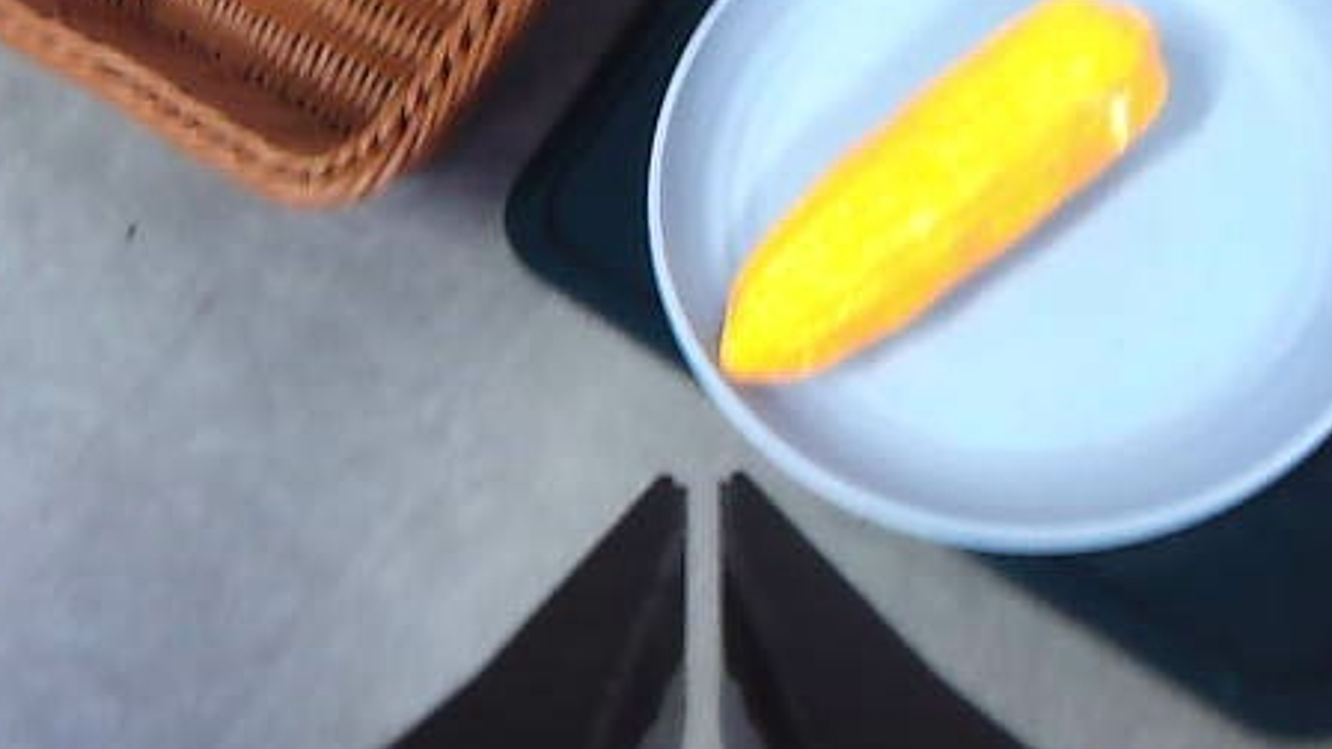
If this image were split down the middle into two tiles, which tile would lack the corn, left or right?
A: right
B: left
=> B
For someone standing behind the camera and looking the same way, is the corn to their right or left?
A: right
B: left
=> A
